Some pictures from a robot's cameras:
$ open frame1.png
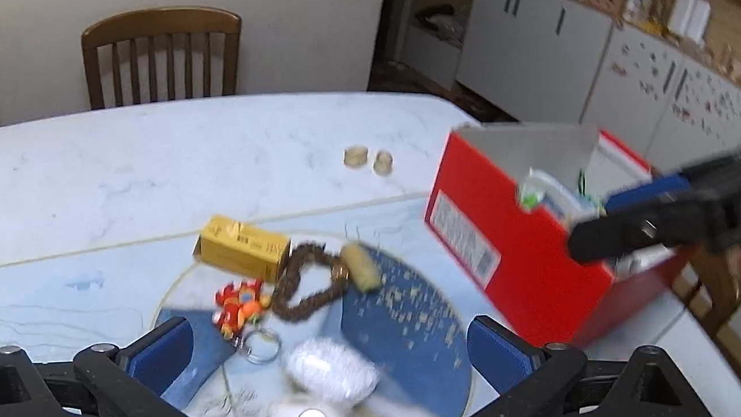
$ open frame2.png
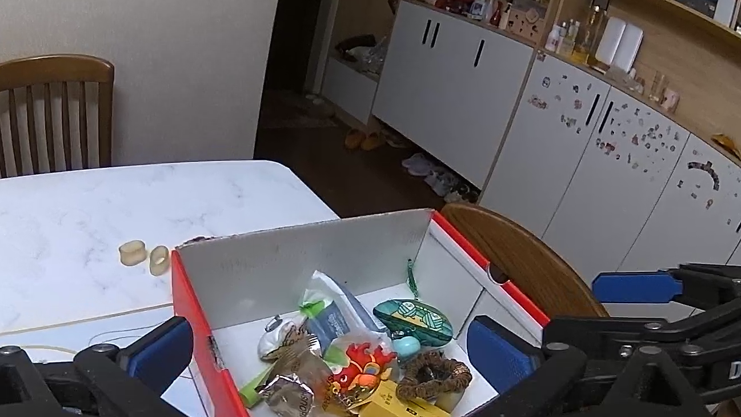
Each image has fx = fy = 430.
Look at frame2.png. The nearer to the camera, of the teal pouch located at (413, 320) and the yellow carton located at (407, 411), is the yellow carton.
